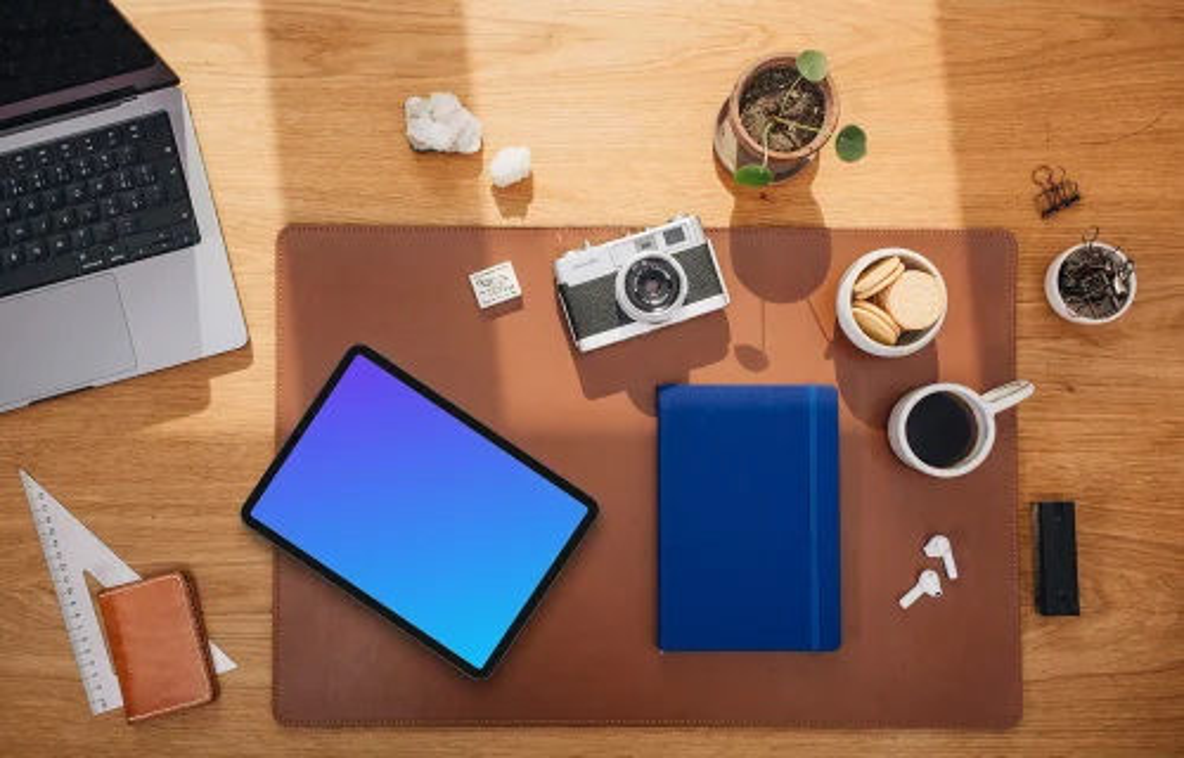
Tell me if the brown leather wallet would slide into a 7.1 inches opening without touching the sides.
yep
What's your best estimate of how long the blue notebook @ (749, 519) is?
8.5 inches
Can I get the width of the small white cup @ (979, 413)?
2.8 inches
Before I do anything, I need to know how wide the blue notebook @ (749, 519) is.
5.7 inches
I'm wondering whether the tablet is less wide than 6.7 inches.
nope
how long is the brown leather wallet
4.2 inches
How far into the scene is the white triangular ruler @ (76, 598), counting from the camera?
45.9 inches
